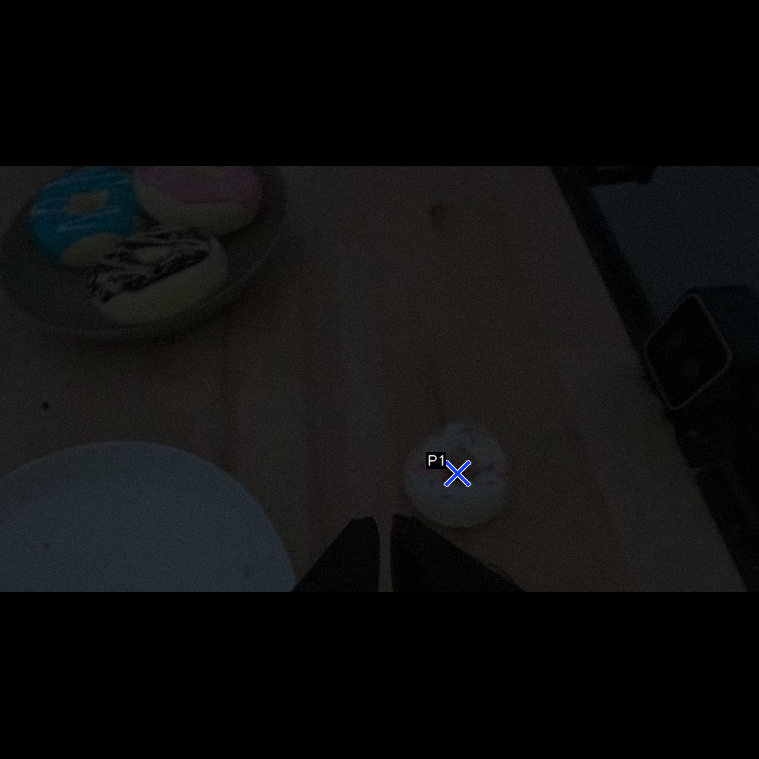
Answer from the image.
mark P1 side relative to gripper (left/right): Right.
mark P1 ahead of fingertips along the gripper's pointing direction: 11.8 cm.
